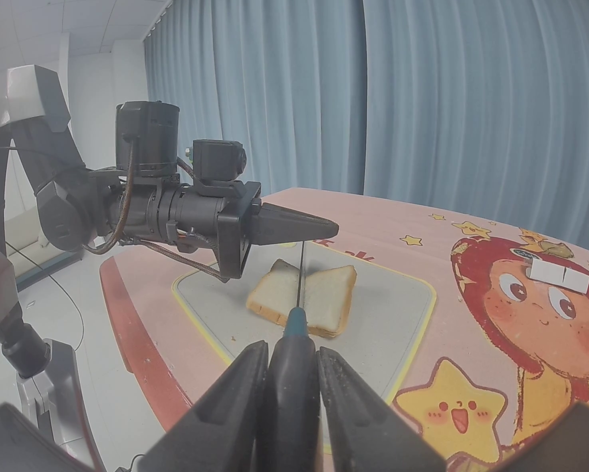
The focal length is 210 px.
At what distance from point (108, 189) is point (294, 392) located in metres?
0.210

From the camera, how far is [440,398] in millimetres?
100

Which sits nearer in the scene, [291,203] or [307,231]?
[307,231]

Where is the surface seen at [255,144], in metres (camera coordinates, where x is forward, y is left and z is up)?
(1.424, 0.282, 0.663)

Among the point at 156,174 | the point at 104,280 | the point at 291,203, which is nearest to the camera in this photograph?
the point at 156,174

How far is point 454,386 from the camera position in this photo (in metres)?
0.105

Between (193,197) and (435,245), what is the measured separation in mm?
337

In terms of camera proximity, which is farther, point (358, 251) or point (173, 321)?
point (358, 251)

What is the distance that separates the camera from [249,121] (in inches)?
53.72

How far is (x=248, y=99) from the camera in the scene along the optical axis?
1290mm

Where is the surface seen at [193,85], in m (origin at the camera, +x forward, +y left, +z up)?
(1.555, 0.928, 1.408)

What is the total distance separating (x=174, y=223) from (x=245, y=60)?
158.8 centimetres

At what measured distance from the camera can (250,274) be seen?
0.247 meters

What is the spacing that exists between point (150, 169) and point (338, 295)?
19.0 centimetres

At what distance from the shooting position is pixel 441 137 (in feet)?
2.511

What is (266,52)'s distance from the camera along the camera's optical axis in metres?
1.033

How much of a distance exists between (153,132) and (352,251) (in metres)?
0.269

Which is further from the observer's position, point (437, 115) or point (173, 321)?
point (437, 115)

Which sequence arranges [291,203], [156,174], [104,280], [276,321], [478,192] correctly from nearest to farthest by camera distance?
[156,174] < [276,321] < [104,280] < [291,203] < [478,192]

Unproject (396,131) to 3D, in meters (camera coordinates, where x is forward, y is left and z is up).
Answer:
(0.853, -0.475, 0.493)

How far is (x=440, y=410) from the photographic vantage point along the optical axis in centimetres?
9.2

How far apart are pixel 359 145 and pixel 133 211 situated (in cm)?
104.2

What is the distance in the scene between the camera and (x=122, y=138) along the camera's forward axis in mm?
122
